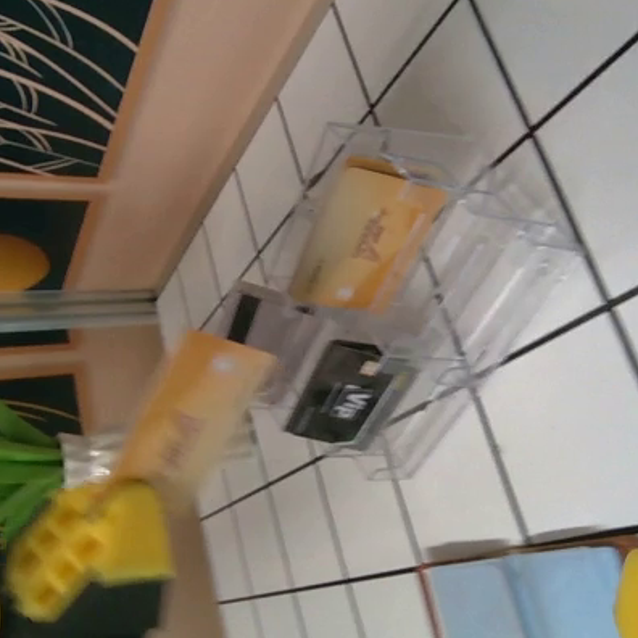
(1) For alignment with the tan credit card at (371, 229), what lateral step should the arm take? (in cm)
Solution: For the tan credit card at (371, 229): 3.9 cm to the right.
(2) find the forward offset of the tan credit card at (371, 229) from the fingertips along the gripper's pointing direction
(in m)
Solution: The tan credit card at (371, 229): 0.255 m.
